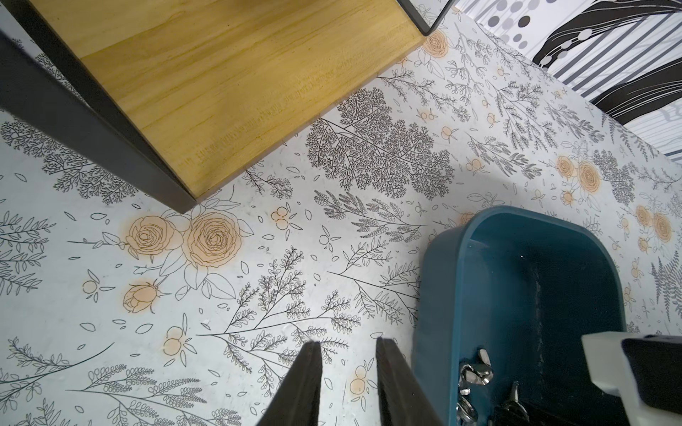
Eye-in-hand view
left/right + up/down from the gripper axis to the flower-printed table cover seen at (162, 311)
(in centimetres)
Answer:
left 12.4, down 4.2
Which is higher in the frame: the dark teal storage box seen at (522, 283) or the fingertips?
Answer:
the dark teal storage box seen at (522, 283)
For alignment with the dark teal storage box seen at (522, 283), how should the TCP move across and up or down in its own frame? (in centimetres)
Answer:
right 18.5, down 8.3
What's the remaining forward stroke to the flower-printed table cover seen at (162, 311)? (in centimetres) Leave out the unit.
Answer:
5.5
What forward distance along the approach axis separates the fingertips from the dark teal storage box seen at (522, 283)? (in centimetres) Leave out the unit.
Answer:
12.8
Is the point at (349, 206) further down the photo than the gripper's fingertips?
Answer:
no
